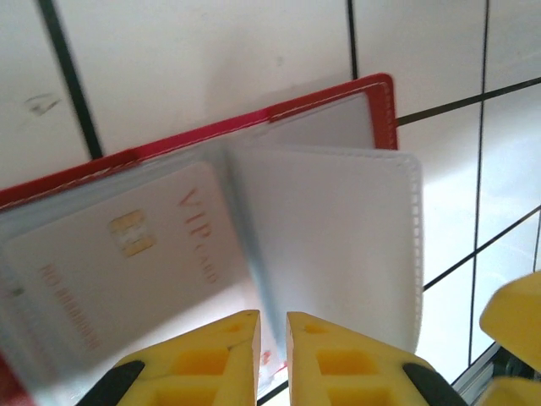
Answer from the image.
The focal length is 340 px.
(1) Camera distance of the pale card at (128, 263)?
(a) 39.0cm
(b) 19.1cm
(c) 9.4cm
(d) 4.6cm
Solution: c
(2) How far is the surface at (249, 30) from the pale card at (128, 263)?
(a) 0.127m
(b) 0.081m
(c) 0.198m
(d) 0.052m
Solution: b
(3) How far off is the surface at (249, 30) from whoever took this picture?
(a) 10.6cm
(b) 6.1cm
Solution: a
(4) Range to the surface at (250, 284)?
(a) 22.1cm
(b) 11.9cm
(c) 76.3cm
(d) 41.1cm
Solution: b
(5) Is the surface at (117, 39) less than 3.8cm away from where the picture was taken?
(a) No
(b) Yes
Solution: a
